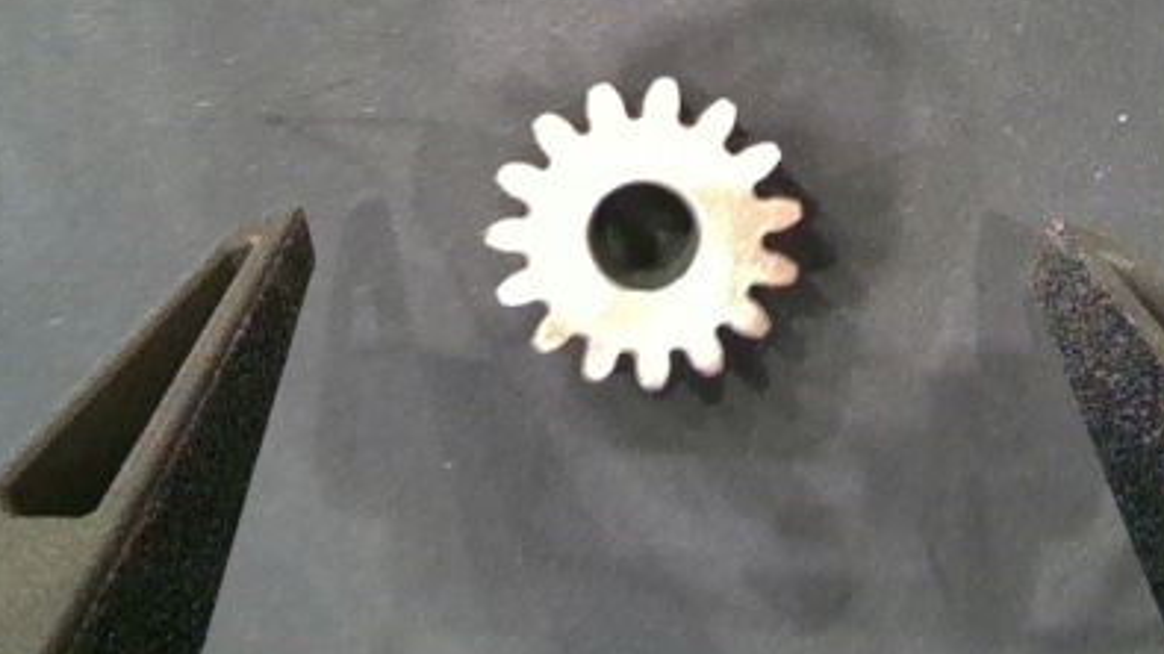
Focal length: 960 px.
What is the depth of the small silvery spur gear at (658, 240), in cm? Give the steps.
Physical span ≈ 3.6 cm
Edge pixels: (509, 166), (749, 286)
Span in the image = √((749 − 509)² + (286 − 166)²) = 268 px
Distance from the camera = focal length × physical span / span in the image = 960 × 3.6 / 268 = 12.9 cm
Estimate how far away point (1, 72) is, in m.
0.152
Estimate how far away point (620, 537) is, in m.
0.163
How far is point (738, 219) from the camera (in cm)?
12.7
